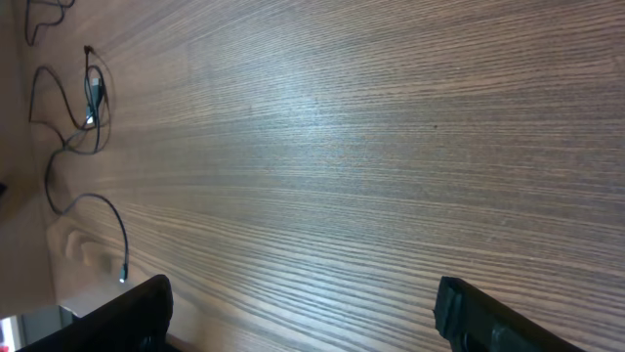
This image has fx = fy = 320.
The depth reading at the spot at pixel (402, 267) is 28.0 cm.
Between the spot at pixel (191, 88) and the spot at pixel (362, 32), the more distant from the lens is the spot at pixel (191, 88).
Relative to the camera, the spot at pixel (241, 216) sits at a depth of 38.4 cm.
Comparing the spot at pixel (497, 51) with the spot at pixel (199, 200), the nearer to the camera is the spot at pixel (497, 51).
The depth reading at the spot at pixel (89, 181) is 60.5 cm.
